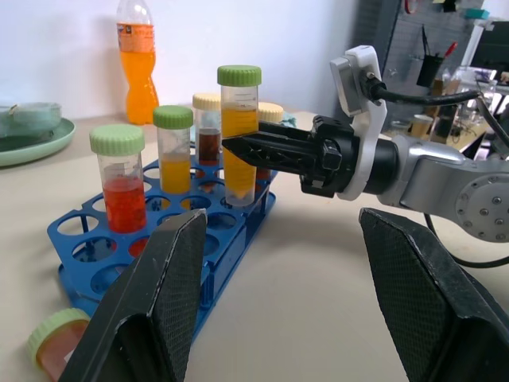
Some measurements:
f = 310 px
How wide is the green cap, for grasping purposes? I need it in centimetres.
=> 3.2
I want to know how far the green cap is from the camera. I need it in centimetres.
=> 25.5
